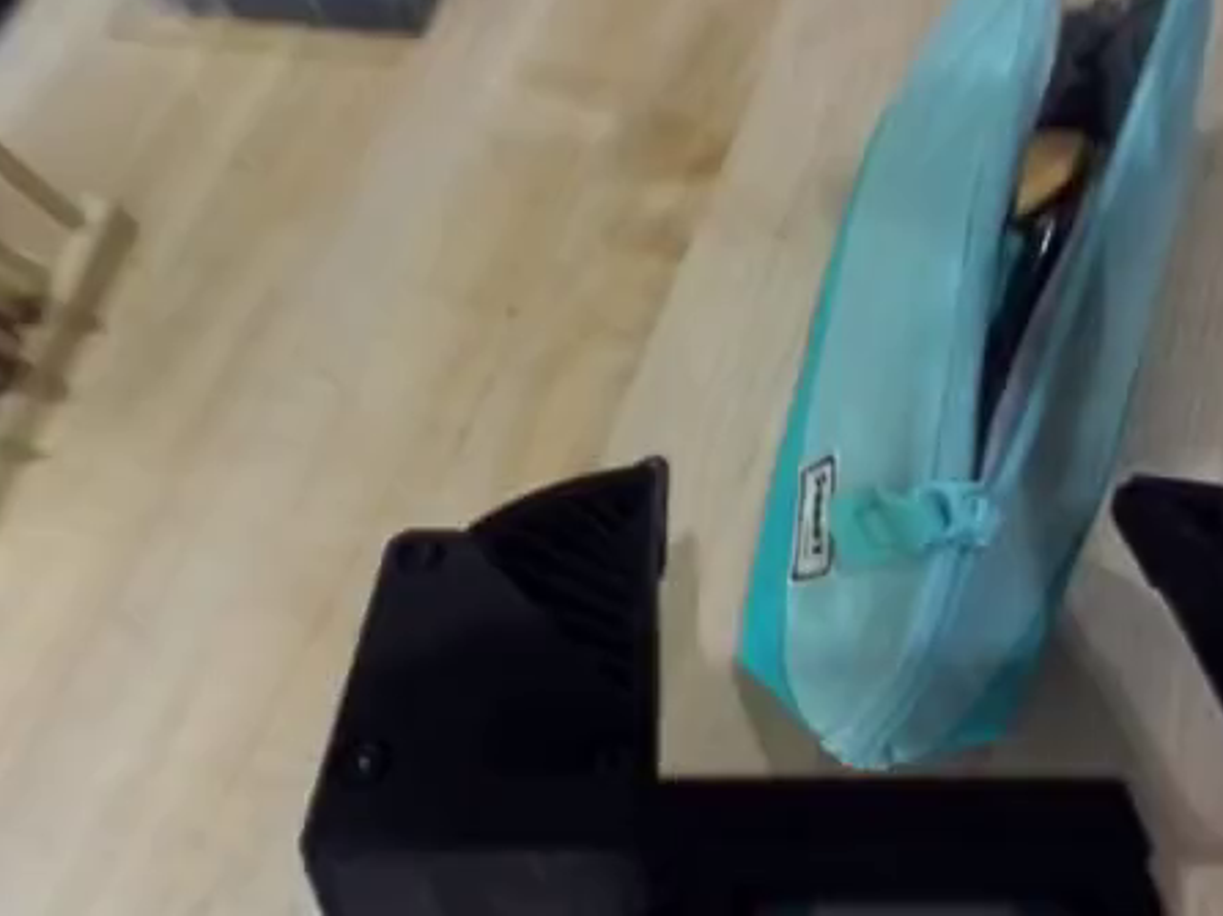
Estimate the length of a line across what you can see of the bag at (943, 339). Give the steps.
Physical size ≈ 9.0 cm
Edges: (818, 306), (1130, 390)
Apparent size = √((1130 - 818)² + (390 - 306)²) = 323 px
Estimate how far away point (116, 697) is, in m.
0.307
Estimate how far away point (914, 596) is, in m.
0.209
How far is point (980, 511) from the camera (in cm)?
20.3
